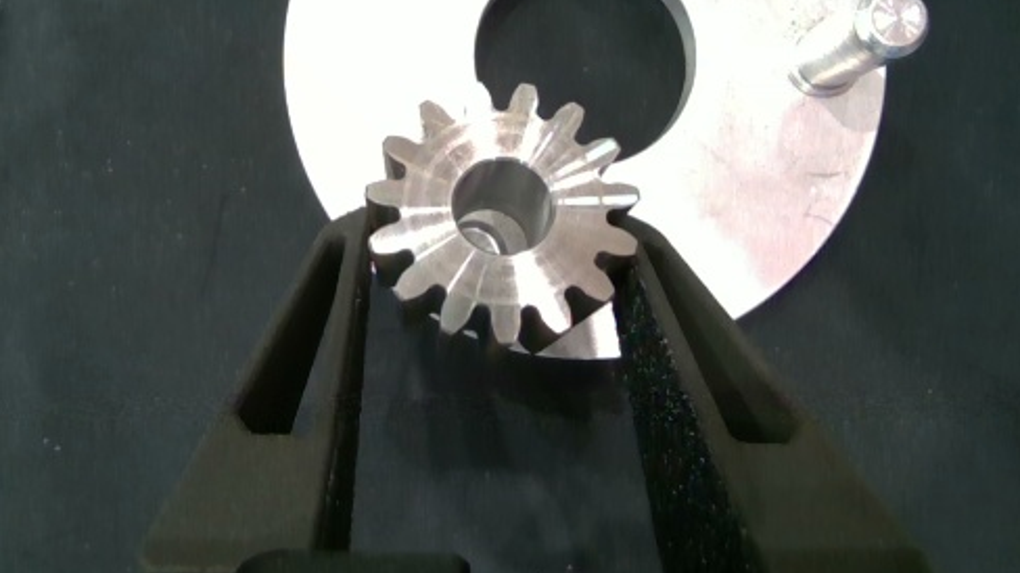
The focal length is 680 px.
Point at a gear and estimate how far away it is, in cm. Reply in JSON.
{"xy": [498, 205], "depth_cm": 12.1}
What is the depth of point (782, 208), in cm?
15.6
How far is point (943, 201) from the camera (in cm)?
16.2
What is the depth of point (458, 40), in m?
0.154
